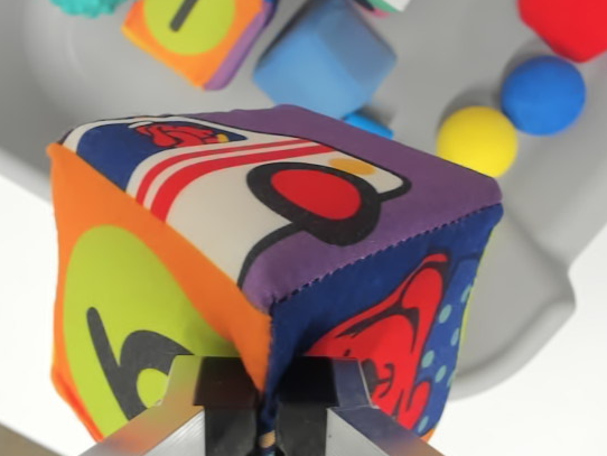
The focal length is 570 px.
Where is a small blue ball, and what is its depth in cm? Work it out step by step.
Pixel: (544, 92)
Edges: (517, 68), (571, 123)
Apparent span = √((571 - 517)² + (123 - 68)²) = 77 px
Physical span ≈ 6.0 cm
Depth = focal length · physical span / apparent span = 570 · 6.0 / 77 = 44.4 cm
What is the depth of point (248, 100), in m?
0.485
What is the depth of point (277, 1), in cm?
45.9
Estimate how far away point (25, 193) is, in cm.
52.2
